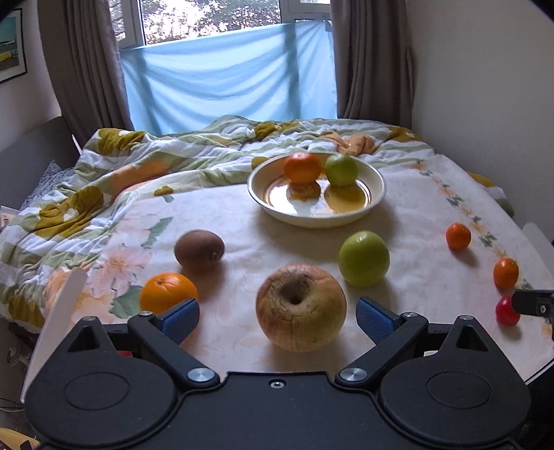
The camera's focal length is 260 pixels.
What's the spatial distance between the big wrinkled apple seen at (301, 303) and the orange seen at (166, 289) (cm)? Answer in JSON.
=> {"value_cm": 11.8}
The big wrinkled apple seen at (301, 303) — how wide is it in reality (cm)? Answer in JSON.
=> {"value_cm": 6.8}
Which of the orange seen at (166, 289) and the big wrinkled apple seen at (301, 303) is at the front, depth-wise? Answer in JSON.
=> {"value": "big wrinkled apple"}
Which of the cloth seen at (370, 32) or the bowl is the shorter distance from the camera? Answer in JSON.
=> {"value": "bowl"}
